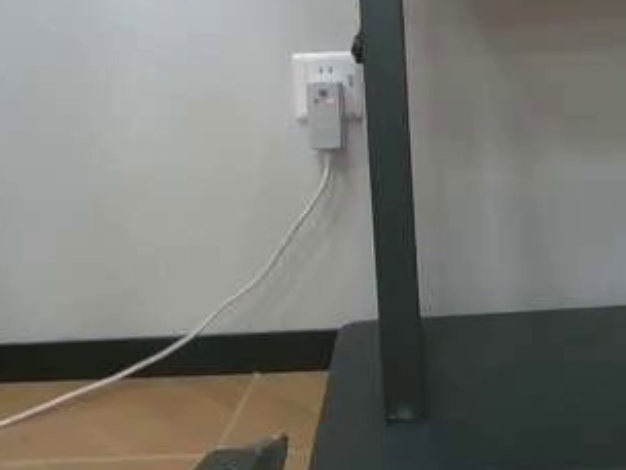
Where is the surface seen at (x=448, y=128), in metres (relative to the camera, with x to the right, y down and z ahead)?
(0.180, -0.142, 1.057)

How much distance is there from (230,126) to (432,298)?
358mm

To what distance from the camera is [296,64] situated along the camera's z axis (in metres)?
1.069

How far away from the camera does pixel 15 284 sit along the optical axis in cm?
121.0

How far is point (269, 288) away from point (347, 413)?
0.360 meters

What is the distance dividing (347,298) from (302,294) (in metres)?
0.064

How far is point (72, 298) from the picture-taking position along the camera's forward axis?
1.202 m

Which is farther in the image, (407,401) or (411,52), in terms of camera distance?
(411,52)

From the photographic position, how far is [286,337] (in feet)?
3.812

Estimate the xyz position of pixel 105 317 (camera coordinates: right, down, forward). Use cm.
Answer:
(-29.1, 11.8, 120.2)

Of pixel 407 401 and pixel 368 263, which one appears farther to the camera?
pixel 368 263

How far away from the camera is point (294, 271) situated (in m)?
1.141

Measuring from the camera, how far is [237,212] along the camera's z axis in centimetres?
113.3

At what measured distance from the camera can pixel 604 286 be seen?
3.515ft

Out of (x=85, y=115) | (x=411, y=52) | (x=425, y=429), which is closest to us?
(x=425, y=429)

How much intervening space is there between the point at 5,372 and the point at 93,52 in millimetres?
483

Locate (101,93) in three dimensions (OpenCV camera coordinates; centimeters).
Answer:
(-27.3, -18.6, 112.2)

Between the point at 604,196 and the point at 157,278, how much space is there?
24.83 inches

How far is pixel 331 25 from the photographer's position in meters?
1.054

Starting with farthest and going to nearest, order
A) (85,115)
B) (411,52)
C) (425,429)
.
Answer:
(85,115)
(411,52)
(425,429)

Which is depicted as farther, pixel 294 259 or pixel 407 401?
pixel 294 259

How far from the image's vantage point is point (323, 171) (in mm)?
1100

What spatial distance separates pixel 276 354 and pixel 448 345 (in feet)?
0.966
